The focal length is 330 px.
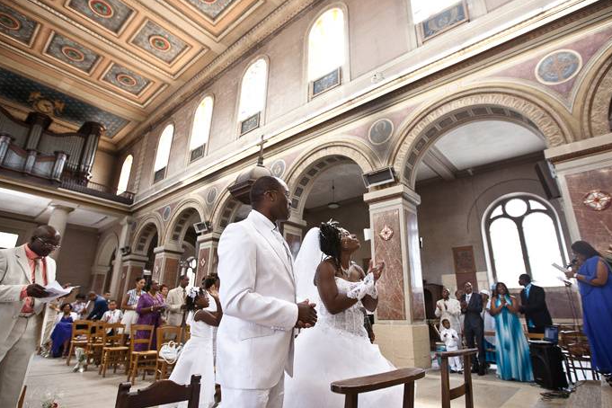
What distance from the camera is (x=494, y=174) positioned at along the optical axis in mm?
10271

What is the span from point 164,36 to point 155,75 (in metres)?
2.05

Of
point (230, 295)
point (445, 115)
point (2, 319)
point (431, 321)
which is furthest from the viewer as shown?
point (431, 321)

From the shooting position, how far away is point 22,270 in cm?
265

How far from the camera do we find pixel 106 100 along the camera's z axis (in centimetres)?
1467

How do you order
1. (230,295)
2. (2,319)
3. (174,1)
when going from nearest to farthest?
(230,295), (2,319), (174,1)

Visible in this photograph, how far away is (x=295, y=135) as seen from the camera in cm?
840

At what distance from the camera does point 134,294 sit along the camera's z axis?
8530mm

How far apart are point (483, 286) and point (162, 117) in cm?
1407

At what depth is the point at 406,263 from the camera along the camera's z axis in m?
5.83

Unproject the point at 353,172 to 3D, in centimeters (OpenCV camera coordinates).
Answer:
(156, -104, 1080)

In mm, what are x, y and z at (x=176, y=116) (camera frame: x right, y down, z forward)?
(-5394, -3667, 14073)

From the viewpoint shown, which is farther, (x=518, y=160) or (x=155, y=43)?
(x=155, y=43)

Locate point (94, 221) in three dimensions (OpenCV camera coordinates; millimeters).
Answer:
(-10062, 835, 16181)

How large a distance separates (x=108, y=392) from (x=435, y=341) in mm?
8157

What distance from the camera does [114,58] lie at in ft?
41.2

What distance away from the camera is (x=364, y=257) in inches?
488

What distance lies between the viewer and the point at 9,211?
1509 centimetres

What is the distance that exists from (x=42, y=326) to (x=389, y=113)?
249 inches

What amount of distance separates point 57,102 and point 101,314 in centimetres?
1077

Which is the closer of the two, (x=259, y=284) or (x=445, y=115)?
(x=259, y=284)

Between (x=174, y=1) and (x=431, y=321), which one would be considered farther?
(x=174, y=1)

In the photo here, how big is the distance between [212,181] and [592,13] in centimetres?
954
